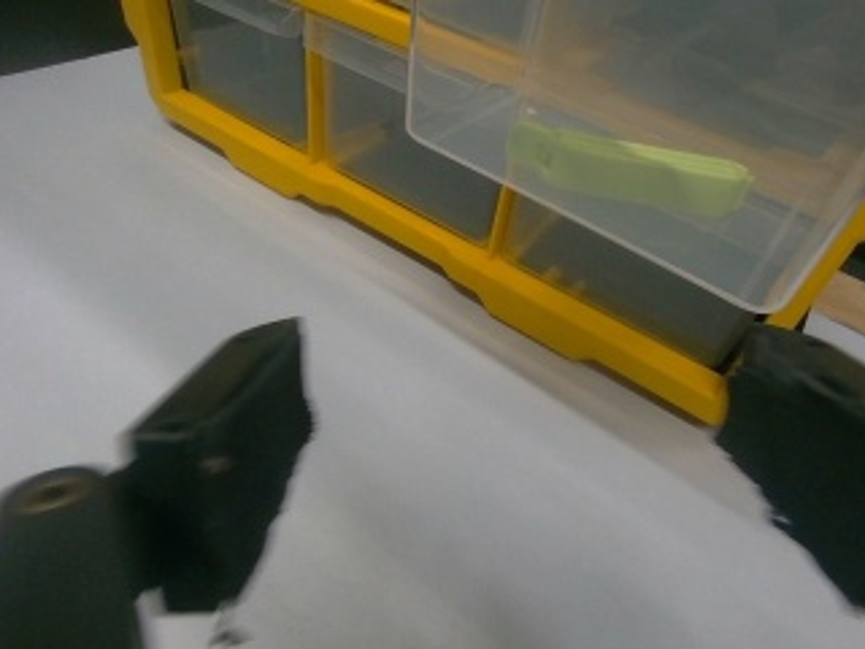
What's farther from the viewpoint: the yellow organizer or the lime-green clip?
yellow organizer
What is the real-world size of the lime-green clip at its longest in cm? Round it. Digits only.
6
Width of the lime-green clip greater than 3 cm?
no
